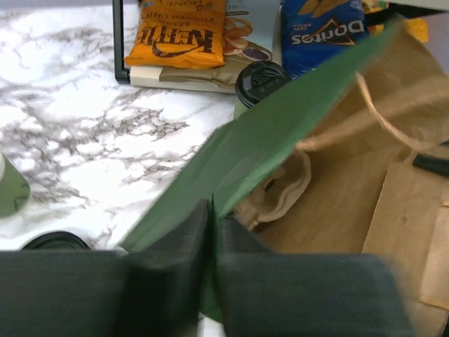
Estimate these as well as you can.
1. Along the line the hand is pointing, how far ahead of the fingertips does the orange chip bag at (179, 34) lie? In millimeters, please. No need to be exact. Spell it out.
Three hundred ninety-eight millimetres.
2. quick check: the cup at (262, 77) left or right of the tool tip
Right.
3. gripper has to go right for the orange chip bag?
No.
